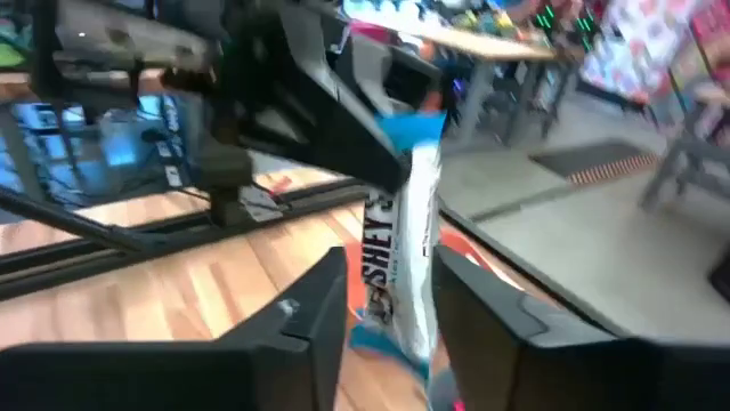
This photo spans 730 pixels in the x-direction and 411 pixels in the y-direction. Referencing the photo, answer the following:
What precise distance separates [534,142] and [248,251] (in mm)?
3466

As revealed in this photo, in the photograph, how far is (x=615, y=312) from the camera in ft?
5.729

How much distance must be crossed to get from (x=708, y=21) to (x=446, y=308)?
441.9cm

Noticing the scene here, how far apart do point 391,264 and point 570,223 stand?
2.593 metres

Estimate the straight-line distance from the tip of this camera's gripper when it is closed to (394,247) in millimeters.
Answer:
31

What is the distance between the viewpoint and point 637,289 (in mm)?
1893

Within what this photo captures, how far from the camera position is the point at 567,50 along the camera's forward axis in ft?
10.240

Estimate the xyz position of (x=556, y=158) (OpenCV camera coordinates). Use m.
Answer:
(1.677, -0.398, 3.198)

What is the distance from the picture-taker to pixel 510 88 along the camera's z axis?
318.1 centimetres

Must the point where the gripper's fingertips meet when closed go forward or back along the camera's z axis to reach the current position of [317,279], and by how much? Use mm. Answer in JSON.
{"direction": "back", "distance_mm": 28}

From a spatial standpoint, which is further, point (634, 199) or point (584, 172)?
point (584, 172)

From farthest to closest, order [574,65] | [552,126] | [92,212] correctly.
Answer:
[552,126] > [574,65] > [92,212]

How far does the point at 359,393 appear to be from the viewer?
40.6 cm

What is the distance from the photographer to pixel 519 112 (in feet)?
10.473

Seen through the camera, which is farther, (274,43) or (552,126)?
(552,126)

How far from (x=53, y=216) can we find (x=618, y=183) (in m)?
3.463

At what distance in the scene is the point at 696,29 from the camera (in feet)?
10.319

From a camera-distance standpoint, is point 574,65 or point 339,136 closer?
point 339,136

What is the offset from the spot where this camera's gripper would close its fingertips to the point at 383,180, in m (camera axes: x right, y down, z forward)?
(-0.003, -0.027, 0.020)

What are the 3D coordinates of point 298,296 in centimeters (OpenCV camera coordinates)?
(-1.3, 1.8, 7.3)

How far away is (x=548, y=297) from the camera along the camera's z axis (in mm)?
558

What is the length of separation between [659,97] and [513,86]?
5.347ft

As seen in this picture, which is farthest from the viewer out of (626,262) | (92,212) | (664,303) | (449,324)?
(626,262)

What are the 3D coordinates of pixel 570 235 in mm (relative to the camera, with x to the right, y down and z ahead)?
(1268, 193, 2243)

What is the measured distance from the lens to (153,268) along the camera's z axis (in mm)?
536

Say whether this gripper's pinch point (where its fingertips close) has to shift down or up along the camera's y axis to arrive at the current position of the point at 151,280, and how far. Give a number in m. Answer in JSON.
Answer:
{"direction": "down", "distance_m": 0.089}

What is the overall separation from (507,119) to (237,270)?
129.29 inches
